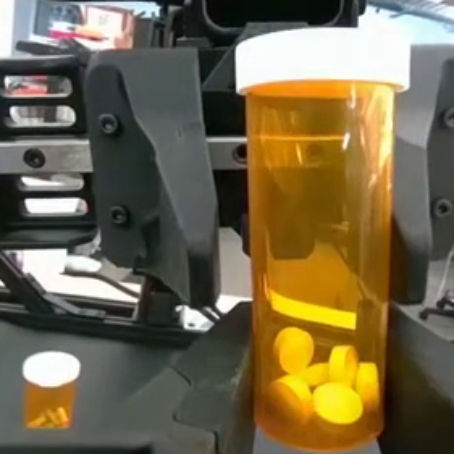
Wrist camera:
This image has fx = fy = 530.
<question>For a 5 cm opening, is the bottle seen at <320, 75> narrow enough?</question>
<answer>yep</answer>
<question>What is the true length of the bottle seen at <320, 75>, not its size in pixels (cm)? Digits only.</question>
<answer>6.5</answer>
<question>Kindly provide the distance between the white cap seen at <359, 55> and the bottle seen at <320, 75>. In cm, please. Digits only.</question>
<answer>0.6</answer>
